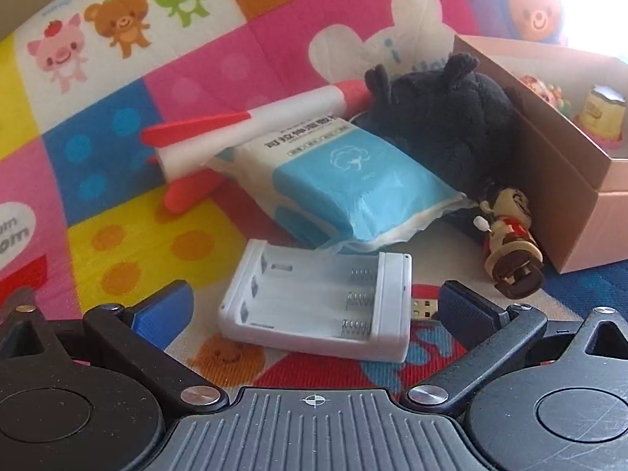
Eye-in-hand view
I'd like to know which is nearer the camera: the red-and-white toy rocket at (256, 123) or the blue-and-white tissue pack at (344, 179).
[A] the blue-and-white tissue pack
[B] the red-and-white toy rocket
A

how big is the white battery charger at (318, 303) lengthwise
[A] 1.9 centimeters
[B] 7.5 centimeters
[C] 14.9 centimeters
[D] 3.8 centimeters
B

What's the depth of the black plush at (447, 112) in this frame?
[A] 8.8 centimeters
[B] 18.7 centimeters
B

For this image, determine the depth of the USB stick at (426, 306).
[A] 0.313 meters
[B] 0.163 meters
B

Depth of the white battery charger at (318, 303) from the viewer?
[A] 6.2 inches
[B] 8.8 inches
A

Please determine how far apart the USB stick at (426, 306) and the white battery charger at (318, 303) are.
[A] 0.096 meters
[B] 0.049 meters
B

